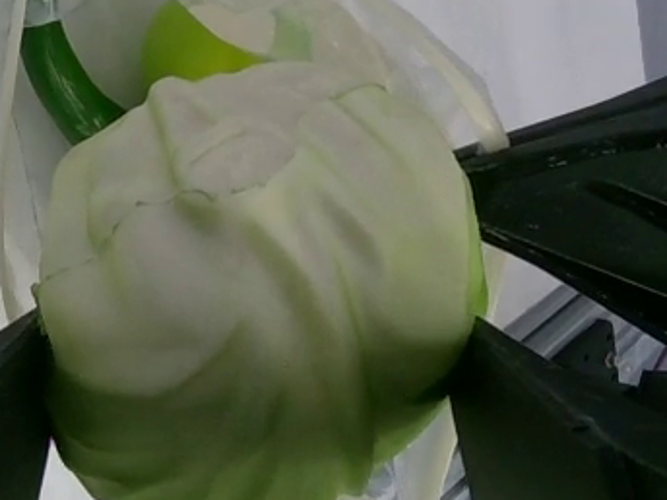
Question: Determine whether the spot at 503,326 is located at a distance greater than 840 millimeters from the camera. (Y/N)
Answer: N

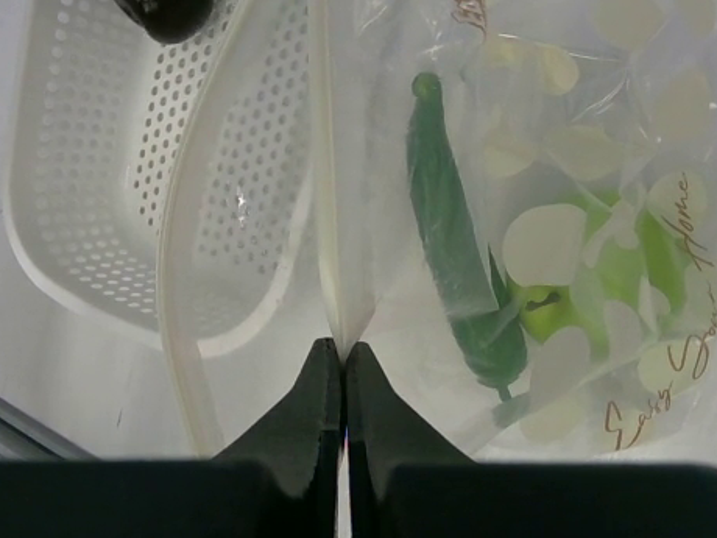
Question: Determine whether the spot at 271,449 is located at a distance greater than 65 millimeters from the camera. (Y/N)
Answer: Y

